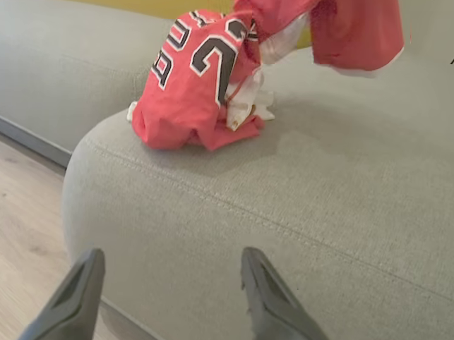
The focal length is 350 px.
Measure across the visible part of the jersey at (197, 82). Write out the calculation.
Physical size ≈ 13.5 cm
Opposite edges: (197, 10), (197, 143)
Size in pixels = 143 - 10 = 133 px
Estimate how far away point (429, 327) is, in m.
0.260
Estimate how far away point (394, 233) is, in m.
0.292
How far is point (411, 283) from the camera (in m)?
0.268
